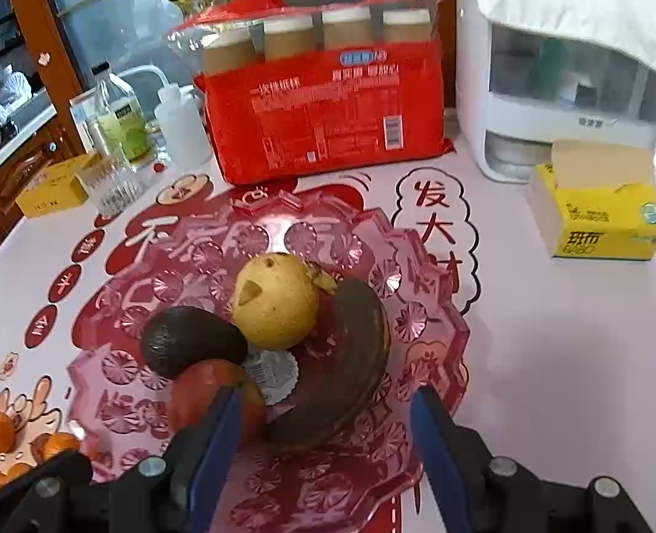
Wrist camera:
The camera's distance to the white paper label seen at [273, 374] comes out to 27.6 cm.
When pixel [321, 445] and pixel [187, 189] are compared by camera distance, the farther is pixel [187, 189].
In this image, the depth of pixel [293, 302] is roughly 25.3 cm.
